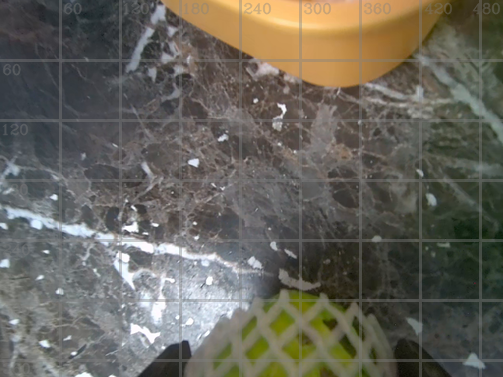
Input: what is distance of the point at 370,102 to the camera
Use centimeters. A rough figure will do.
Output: 12 cm.
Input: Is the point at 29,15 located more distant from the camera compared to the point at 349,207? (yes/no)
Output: yes
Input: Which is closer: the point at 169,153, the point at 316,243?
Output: The point at 316,243 is in front.
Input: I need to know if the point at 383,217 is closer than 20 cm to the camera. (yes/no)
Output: yes
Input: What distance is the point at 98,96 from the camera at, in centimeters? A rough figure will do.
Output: It's about 17 cm away.
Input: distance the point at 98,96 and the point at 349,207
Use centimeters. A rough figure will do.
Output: Around 15 cm, point to point.
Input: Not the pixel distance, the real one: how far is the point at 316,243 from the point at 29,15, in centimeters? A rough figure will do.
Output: Around 21 cm, point to point.
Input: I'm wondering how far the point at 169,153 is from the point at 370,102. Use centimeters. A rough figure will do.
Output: 11 cm
